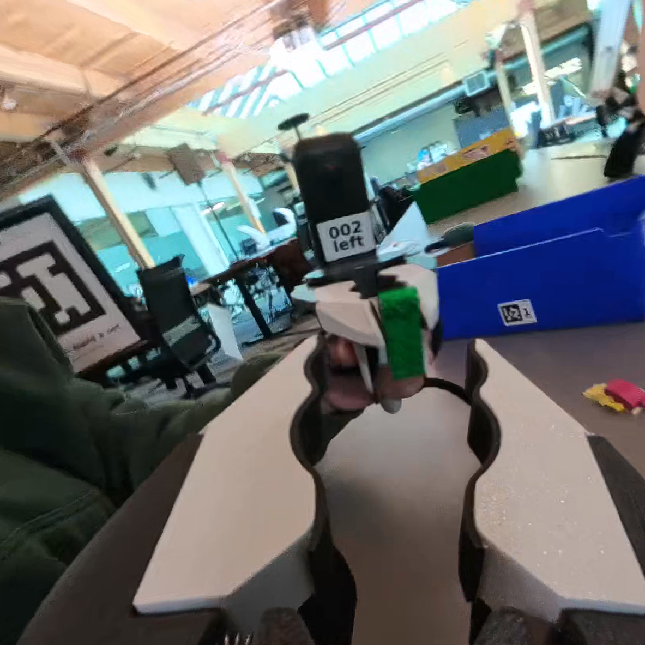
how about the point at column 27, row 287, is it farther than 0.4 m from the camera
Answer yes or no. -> yes
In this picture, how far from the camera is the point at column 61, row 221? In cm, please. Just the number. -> 91.3
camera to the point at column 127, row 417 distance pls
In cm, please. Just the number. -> 39.2
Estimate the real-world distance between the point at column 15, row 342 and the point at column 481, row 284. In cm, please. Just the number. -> 42.1
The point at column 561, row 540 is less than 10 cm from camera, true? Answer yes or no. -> yes
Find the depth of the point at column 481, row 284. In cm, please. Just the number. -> 48.9
